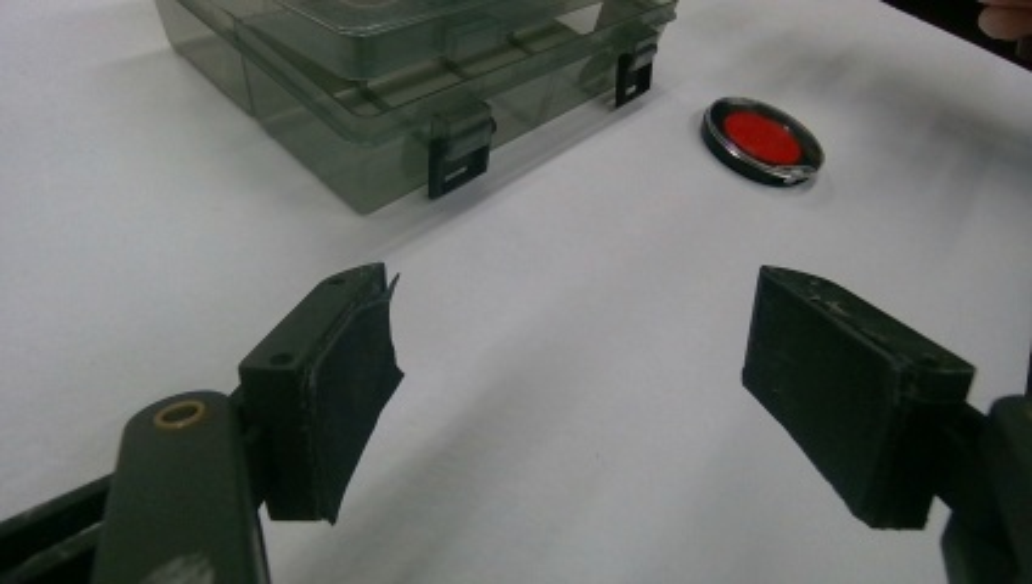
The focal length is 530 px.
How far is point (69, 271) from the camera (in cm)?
14.9
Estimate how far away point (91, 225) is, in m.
0.16
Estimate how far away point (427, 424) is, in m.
0.14
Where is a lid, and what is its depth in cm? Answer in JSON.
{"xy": [758, 139], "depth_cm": 26.1}
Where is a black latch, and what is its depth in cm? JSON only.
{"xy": [463, 127], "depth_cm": 17.6}
